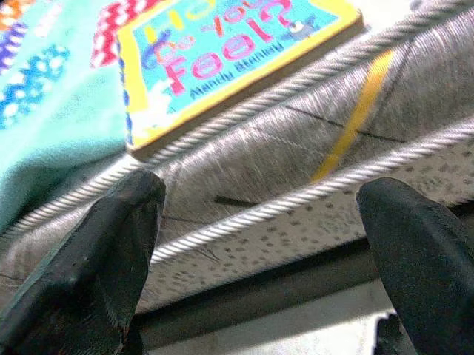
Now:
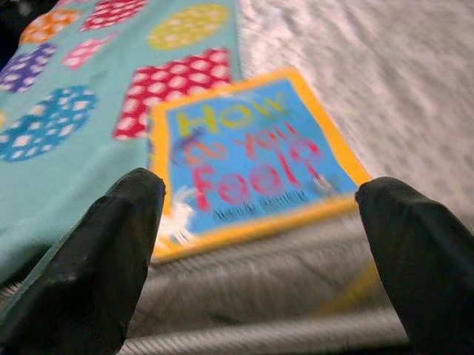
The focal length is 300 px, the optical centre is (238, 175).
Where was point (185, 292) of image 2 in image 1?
[180, 178]
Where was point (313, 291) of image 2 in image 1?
[311, 140]
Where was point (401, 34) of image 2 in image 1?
out of view
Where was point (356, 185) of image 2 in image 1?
[337, 16]
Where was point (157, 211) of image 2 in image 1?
on the gripper
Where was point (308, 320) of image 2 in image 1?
[316, 179]
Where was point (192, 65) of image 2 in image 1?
out of view
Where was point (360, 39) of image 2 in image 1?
out of view
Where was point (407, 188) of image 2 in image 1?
on the gripper
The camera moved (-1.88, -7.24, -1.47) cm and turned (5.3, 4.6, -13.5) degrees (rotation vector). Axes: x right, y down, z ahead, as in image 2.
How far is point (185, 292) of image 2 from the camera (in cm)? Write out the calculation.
Match in image 1: (180, 178)
Lens distortion: small
With the camera's turn undone = (180, 178) rotated by (-5.3, -4.6, 13.5) degrees = (152, 189)
Shift in y = 189 - 292 = -103 px
Pixels from centre = 189 - 175 = 14 px
Depth = (focal length * move down - pixels from centre * move ahead) / shift = (300 * (-7.24) - 14 * (-1.47)) / (-103) = (-2172 - (-20.58)) / (-103) = -2151.42 / (-103) = 20.9 cm
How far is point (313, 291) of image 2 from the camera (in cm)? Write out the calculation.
Match in image 1: (311, 140)
Lens distortion: small
With the camera's turn undone = (311, 140) rotated by (-5.3, -4.6, 13.5) degrees = (289, 183)
Shift in y = 183 - 291 = -108 px
Pixels from centre = 183 - 175 = 8 px
Depth = (focal length * move down - pixels from centre * move ahead) / shift = (300 * (-7.24) - 8 * (-1.47)) / (-108) = (-2172 - (-11.76)) / (-108) = -2160.24 / (-108) = 20.0 cm
